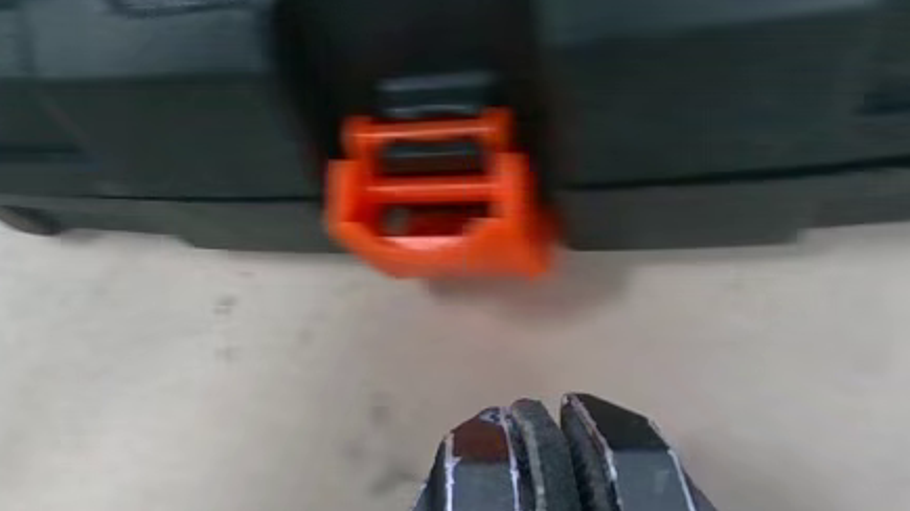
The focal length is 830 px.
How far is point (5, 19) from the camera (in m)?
0.124
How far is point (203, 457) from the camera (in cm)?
15.6
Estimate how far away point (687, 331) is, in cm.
13.4
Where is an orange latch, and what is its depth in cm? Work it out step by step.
Position in the image: (417, 223)
Edges: (440, 120), (440, 275)
Apparent size = 275 − 120 = 155 px
Real size ≈ 2.2 cm
Distance from the camera = focal length × real size / apparent size = 830 × 2.2 / 155 = 11.8 cm
